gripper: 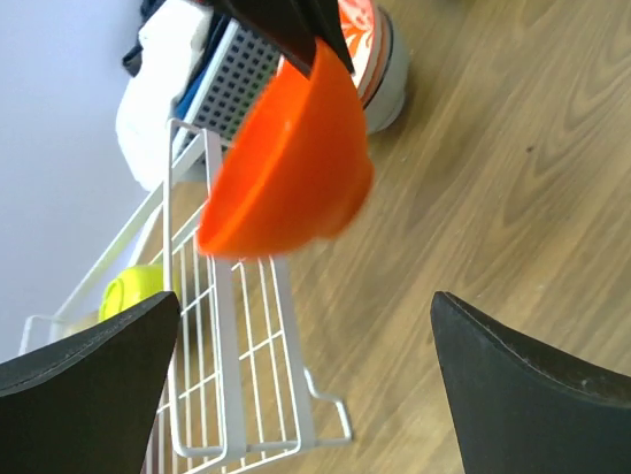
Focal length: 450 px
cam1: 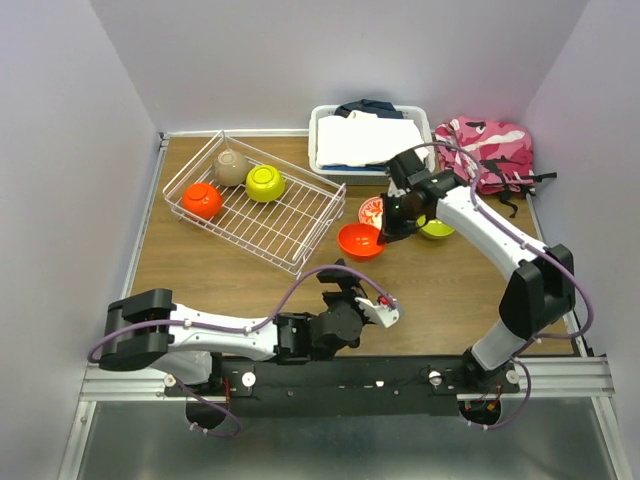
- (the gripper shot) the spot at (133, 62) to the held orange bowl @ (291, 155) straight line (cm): 50.5
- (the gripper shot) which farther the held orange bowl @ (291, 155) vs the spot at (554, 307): spot at (554, 307)
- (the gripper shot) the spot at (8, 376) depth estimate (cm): 8.2
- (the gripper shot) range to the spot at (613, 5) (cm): 26.2
